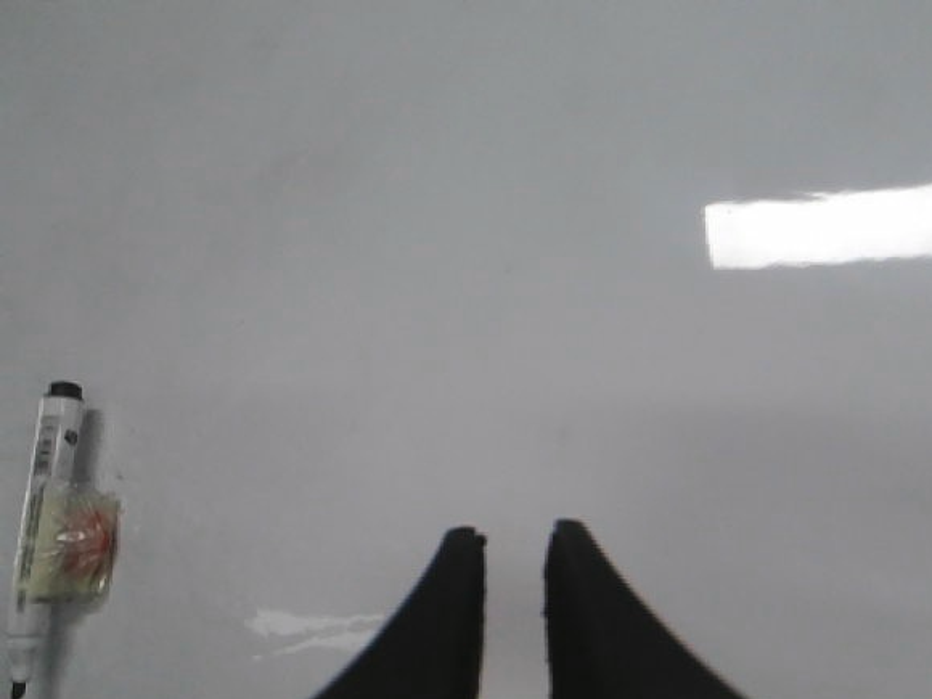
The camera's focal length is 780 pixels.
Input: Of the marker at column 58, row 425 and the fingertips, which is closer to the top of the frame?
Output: the marker at column 58, row 425
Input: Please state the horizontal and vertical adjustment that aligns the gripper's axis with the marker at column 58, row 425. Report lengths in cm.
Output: 20.4 cm left / 7.8 cm down
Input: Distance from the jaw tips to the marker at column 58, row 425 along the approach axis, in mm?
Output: 229 mm
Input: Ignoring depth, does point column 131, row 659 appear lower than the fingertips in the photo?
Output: yes
